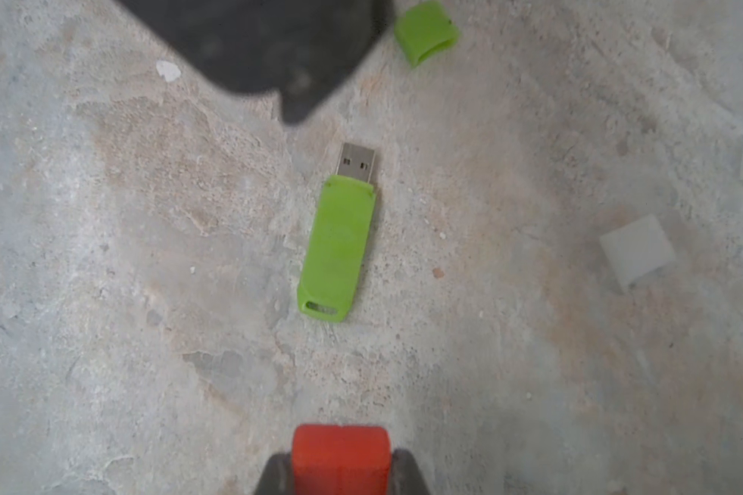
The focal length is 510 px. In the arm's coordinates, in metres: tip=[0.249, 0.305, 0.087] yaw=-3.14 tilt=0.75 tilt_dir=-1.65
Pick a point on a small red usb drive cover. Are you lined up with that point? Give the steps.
Small red usb drive cover: pixel (340, 476)
Going straight down, the gripper lands at: (340, 473)
Error right in the picture ≈ -0.001 m
Error up in the picture ≈ 0.002 m
Picture right, in the arm's axes = (cos(yaw), sin(yaw)) = (cos(-3.14), sin(-3.14)) = (-1.000, -0.002)
Picture up, in the arm's axes = (-sin(yaw), cos(yaw)) = (0.002, -1.000)
Move = error right × picture right + error up × picture up = -0.001 × (-1.000, -0.002) + 0.002 × (0.002, -1.000) = (0.001, -0.002) m
Target = tip + move = (0.249, 0.305) + (0.001, -0.002) = (0.250, 0.303) m
Length of the move = √(0.001² + (-0.002)²) = 0.002 m
Lined up (within 0.02 m)? 0.002 < 0.02, so yes
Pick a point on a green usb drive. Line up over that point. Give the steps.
Green usb drive: pixel (340, 245)
Going straight down, the gripper lands at: (340, 473)
Error right in the picture ≈ 0.004 m
Error up in the picture ≈ 0.050 m
Picture right, in the arm's axes = (cos(yaw), sin(yaw)) = (cos(-3.14), sin(-3.14)) = (-1.000, -0.002)
Picture up, in the arm's axes = (-sin(yaw), cos(yaw)) = (0.002, -1.000)
Move = error right × picture right + error up × picture up = 0.004 × (-1.000, -0.002) + 0.050 × (0.002, -1.000) = (-0.004, -0.050) m
Target = tip + move = (0.249, 0.305) + (-0.004, -0.050) = (0.245, 0.255) m
Length of the move = √((-0.004)² + (-0.050)²) = 0.050 m
Lined up before moving (within 0.02 m)? 0.050 ≥ 0.02, so no
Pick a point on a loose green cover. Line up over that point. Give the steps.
Loose green cover: pixel (423, 33)
Going straight down, the gripper lands at: (340, 473)
Error right in the picture ≈ 0.034 m
Error up in the picture ≈ 0.124 m
Picture right, in the arm's axes = (cos(yaw), sin(yaw)) = (cos(-3.14), sin(-3.14)) = (-1.000, -0.002)
Picture up, in the arm's axes = (-sin(yaw), cos(yaw)) = (0.002, -1.000)
Move = error right × picture right + error up × picture up = 0.034 × (-1.000, -0.002) + 0.124 × (0.002, -1.000) = (-0.034, -0.124) m
Target = tip + move = (0.249, 0.305) + (-0.034, -0.124) = (0.215, 0.181) m
Length of the move = √((-0.034)² + (-0.124)²) = 0.129 m
Lined up before moving (within 0.02 m)? 0.129 ≥ 0.02, so no
